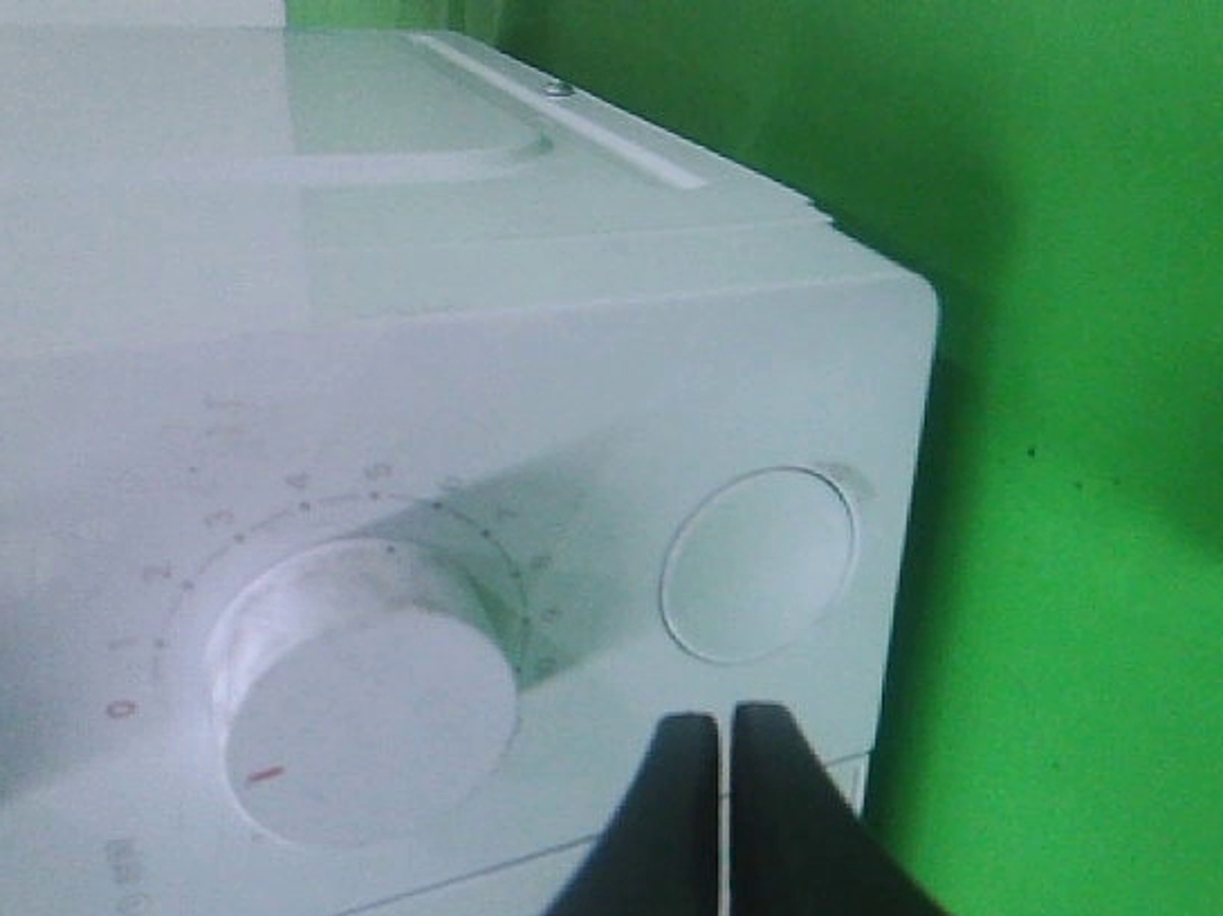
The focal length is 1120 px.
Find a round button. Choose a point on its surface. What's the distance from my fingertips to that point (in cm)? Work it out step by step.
Where the fingertips would meet: pixel (702, 789), depth ~ 12.0 cm
Round button: pixel (759, 562), depth ~ 16.6 cm
Forward = object depth - fingertip depth = 16.6 - 12.0 = 4.6 cm
Right of the fingertips ~ 0.9 cm
Down from the fingertips ~ -2.2 cm
Distance = sqrt(forward**2 + right**2 + down**2) = sqrt(4.6**2 + 0.9**2 + (-2.2)**2) = 5.2 cm
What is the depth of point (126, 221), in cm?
15.4
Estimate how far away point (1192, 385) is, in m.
0.145
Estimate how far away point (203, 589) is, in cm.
13.6
